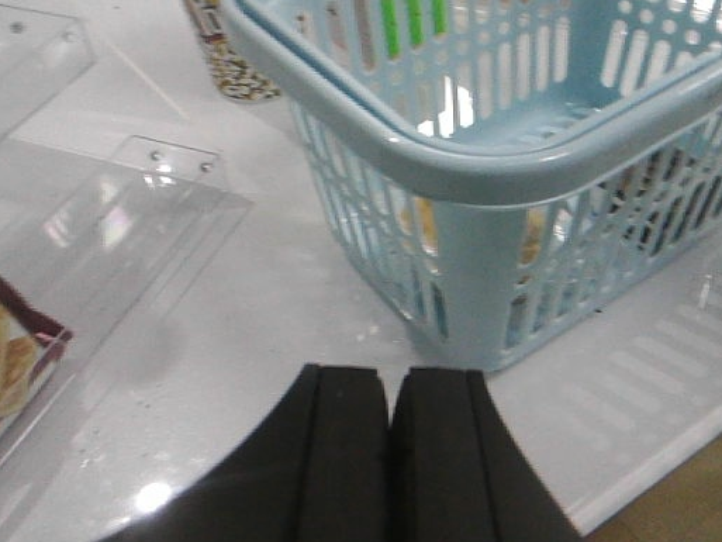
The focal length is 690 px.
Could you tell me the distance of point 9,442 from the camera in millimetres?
396

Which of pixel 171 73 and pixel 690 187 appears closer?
pixel 690 187

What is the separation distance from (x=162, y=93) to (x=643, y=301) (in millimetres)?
442

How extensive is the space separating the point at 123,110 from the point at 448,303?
402 mm

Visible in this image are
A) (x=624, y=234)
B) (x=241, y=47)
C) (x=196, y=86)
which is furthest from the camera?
(x=196, y=86)

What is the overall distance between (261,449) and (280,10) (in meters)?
0.332

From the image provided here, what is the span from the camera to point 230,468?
3.33 inches

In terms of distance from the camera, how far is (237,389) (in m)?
0.407

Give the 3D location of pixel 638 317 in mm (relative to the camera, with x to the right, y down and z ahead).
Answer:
(166, 28, 408)

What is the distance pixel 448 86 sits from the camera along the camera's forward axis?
49.2 cm

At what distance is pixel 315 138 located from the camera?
1.224ft

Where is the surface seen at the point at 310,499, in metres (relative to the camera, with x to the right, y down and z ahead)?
(-0.006, 0.026, 0.081)

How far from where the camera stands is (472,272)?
1.016ft

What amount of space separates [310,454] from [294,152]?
478 mm

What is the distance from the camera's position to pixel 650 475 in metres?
0.347

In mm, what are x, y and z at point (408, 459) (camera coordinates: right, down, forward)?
(6, 24, 88)

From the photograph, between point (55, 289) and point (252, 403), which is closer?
point (252, 403)

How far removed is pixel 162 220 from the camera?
0.511m

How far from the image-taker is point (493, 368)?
383 mm

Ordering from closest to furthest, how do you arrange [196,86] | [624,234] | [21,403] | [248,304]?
[624,234], [21,403], [248,304], [196,86]

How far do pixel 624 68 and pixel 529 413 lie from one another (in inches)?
11.10

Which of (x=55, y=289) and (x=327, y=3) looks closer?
(x=327, y=3)
